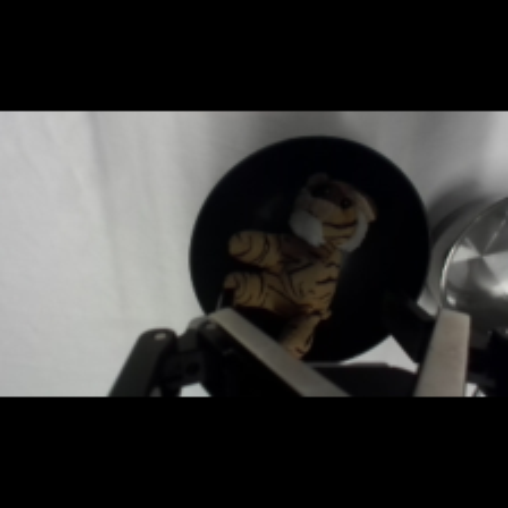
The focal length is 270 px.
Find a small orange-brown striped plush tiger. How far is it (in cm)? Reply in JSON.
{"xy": [298, 280], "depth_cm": 20.7}
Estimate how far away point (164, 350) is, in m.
0.094
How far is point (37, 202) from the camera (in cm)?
25.8
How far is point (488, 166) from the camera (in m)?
0.240
